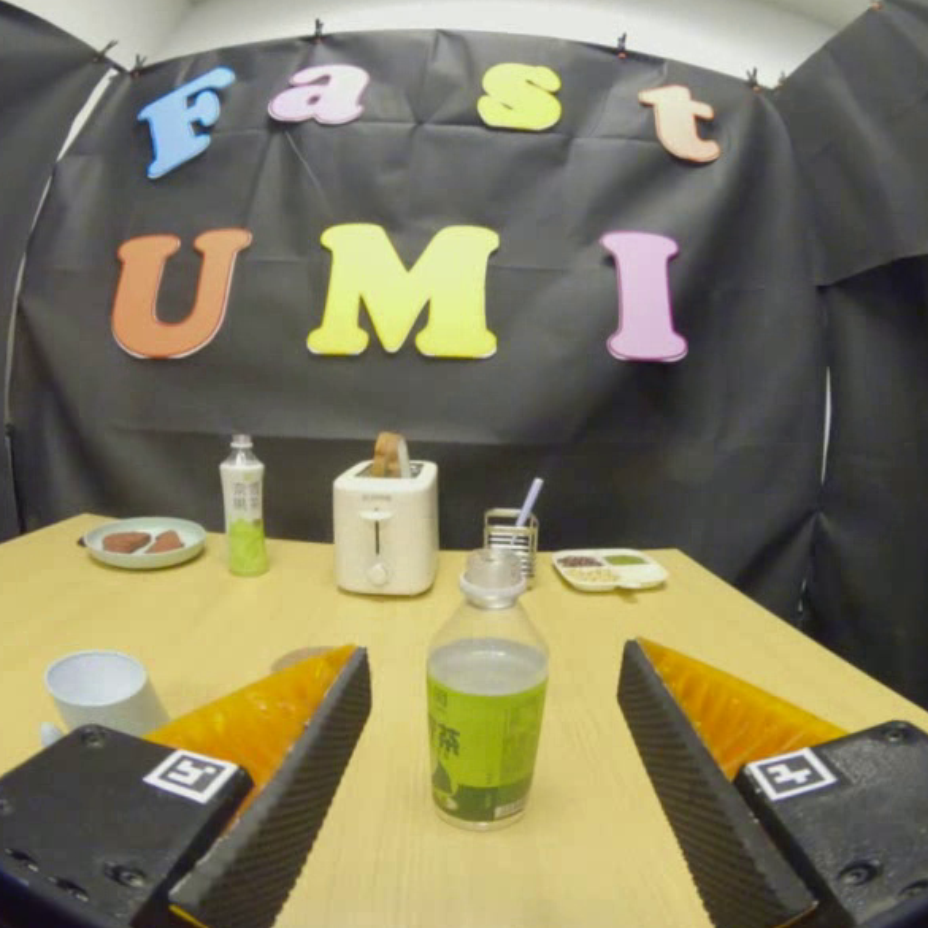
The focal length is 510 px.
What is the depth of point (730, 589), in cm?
63.6
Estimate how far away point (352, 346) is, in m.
0.891
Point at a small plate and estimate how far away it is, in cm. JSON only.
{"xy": [602, 570], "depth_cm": 69.0}
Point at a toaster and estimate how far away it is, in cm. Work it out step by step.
Location: (383, 506)
Endpoints: (333, 528), (438, 528)
Span in the image = 438 − 333 = 105 px
True span ≈ 13.1 cm
Depth = focal length × true span / span in the image = 510 × 13.1 / 105 = 63.6 cm
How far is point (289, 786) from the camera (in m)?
0.070
